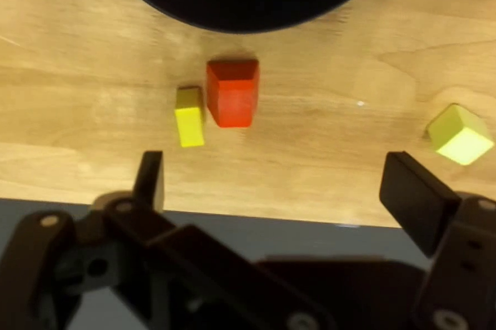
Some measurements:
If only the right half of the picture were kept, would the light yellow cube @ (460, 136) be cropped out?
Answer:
no
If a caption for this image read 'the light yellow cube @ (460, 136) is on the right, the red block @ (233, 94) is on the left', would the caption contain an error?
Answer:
no
